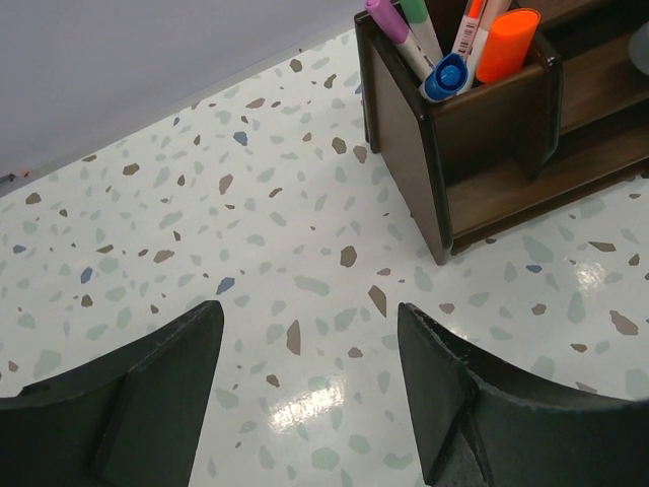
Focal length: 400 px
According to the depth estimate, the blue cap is 18 cm from the camera.
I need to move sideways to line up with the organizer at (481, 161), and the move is 12 cm to the right.
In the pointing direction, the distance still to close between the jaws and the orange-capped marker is 13 cm.
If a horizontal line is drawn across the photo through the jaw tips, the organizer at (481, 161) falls above it.
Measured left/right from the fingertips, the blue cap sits 6 cm to the right.
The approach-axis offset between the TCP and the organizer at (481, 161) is 16 cm.
